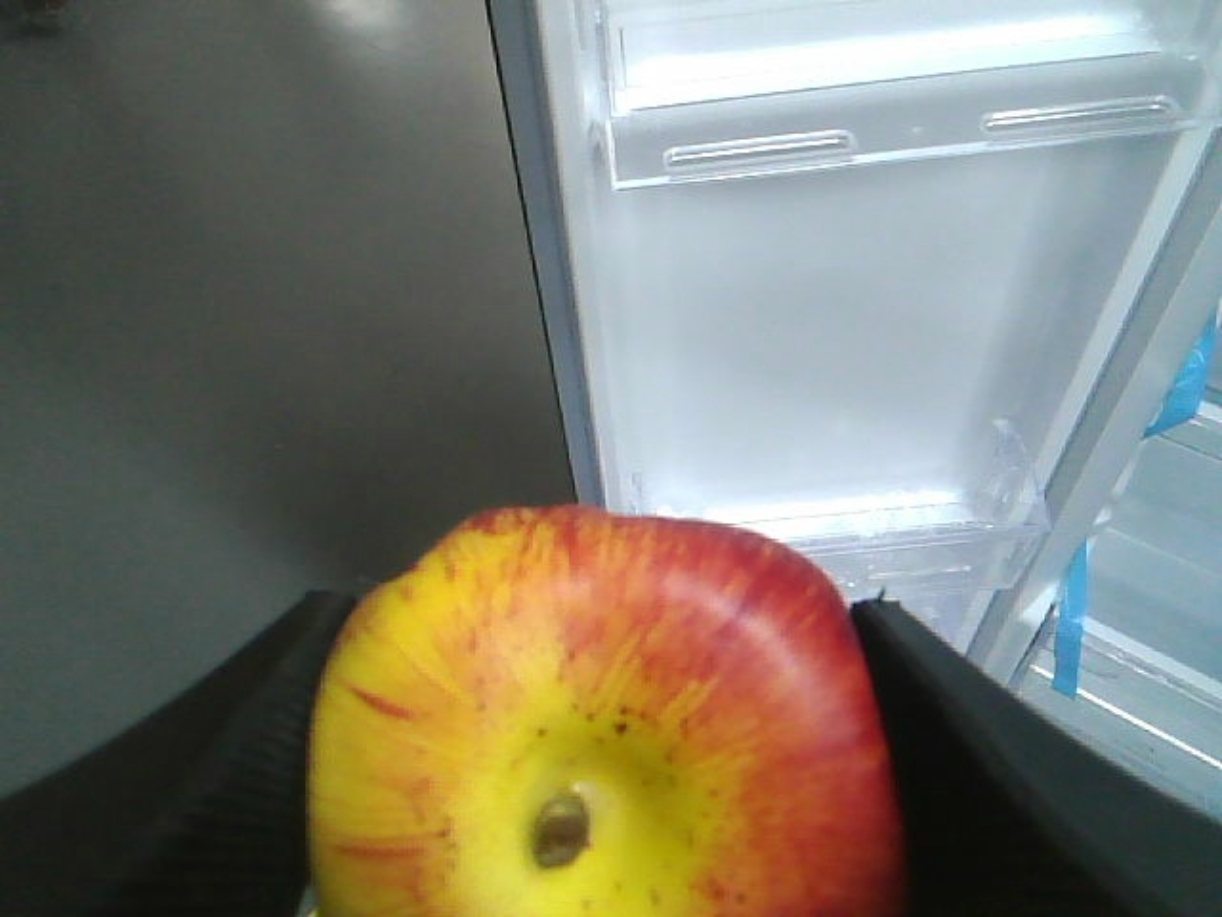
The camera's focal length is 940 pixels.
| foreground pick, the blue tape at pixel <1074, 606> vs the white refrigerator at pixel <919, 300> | the white refrigerator |
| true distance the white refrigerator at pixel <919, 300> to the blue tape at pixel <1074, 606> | 59.5 centimeters |
